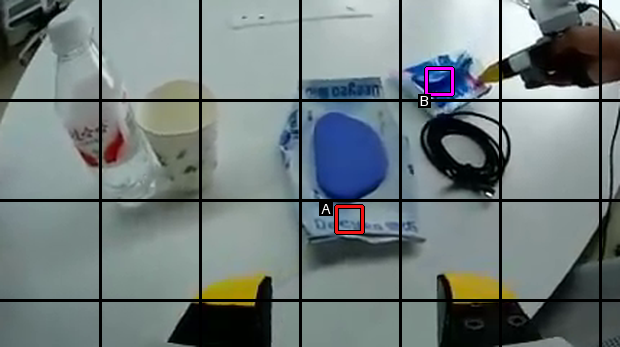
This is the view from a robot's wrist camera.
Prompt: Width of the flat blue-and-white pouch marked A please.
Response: It measures about 12.7 cm.

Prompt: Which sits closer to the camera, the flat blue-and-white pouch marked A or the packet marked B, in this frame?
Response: Going with the flat blue-and-white pouch.

